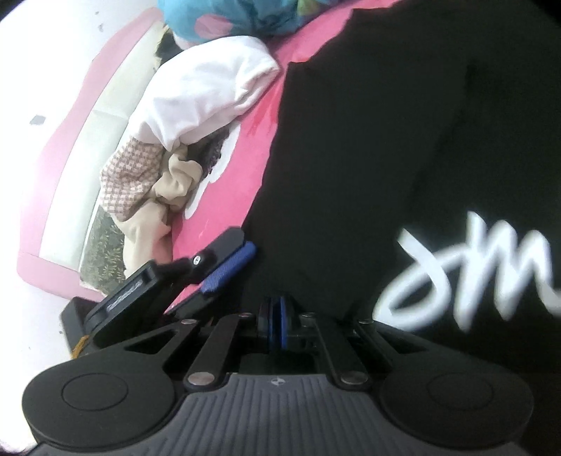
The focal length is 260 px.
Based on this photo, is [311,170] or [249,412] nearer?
[249,412]

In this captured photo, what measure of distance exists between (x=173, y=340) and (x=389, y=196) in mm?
114

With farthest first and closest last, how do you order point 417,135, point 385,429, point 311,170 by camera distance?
point 311,170
point 417,135
point 385,429

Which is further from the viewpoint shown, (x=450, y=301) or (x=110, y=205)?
(x=110, y=205)

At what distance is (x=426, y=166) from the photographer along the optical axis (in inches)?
4.28

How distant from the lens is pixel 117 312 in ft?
0.49

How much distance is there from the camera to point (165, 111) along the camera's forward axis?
322 mm

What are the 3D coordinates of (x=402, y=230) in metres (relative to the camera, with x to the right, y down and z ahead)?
(0.056, -0.004, 0.112)

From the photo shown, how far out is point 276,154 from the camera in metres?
0.22

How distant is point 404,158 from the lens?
120mm

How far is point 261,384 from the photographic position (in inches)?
2.15

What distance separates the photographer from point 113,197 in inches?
14.58

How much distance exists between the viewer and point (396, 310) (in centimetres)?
10.3

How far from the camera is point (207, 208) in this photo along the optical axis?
0.35m

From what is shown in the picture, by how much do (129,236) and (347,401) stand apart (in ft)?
1.43

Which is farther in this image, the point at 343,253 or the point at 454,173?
the point at 343,253

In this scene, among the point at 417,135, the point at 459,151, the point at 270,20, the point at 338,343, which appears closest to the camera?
the point at 338,343

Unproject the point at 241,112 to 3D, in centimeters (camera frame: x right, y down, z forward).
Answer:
(-5.5, -18.2, 34.1)

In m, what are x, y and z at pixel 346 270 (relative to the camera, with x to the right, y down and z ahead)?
(0.034, 0.016, 0.132)

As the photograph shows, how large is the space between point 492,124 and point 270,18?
34.5cm

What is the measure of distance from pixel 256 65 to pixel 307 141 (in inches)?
7.42

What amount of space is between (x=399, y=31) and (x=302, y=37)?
0.19 metres

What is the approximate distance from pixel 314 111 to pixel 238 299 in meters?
0.17
